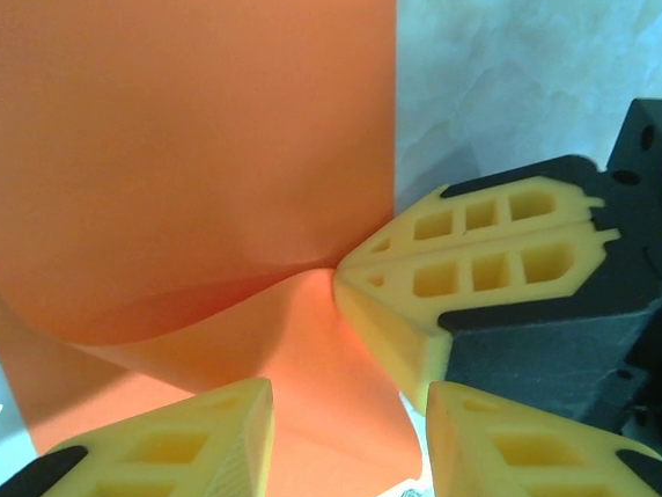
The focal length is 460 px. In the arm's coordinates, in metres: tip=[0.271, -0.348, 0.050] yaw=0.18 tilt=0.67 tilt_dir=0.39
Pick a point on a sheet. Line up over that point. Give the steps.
Sheet: at (193, 128)
Where the gripper would land: (282, 342)
Gap right in the image ≈ -0.015 m
Gap up in the image ≈ 0.053 m
Image right, in the arm's axes = (cos(yaw), sin(yaw)) = (cos(0.18), sin(0.18)) = (0.984, 0.179)
Image up, in the arm's axes = (-sin(yaw), cos(yaw)) = (-0.179, 0.984)
Move = gap right · image right + gap up · image up = -0.015 · (0.984, 0.179) + 0.053 · (-0.179, 0.984) = (-0.024, 0.049) m
Target = tip + move = (0.271, -0.348) + (-0.024, 0.049) = (0.247, -0.299) m
Length of the move = √((-0.024)² + 0.049²) = 0.055 m
Lined up before the move (within 0.02 m)? 0.055 ≥ 0.02, so no
